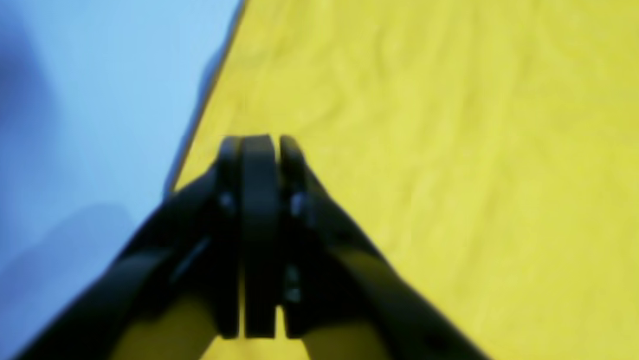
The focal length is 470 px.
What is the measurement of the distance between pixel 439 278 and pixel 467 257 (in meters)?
0.018

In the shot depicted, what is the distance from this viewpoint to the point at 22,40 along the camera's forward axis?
0.207 metres

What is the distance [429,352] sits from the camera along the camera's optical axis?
2.50 inches

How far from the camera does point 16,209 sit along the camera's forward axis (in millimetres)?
203

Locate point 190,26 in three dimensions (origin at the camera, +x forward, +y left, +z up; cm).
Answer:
(22.7, 6.5, 7.7)

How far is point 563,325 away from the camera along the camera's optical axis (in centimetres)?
25.6

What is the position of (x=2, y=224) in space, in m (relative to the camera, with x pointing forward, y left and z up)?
(0.201, 0.147, -0.021)

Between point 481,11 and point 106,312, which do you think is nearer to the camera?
point 106,312

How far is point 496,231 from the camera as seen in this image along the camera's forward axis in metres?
0.253

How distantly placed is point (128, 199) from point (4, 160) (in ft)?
0.199

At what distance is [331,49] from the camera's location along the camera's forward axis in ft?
0.795

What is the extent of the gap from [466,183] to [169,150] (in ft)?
0.493

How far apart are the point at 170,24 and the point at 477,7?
6.35 inches

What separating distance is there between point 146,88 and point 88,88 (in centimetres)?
2.8

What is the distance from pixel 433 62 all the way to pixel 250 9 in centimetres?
9.8

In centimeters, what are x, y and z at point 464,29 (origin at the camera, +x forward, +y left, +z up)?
(25.9, -7.5, 7.9)

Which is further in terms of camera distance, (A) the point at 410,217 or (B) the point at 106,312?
(A) the point at 410,217

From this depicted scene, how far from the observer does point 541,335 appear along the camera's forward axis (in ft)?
0.832

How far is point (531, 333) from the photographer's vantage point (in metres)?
0.252

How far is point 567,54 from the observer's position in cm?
27.1

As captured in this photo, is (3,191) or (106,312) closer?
(106,312)
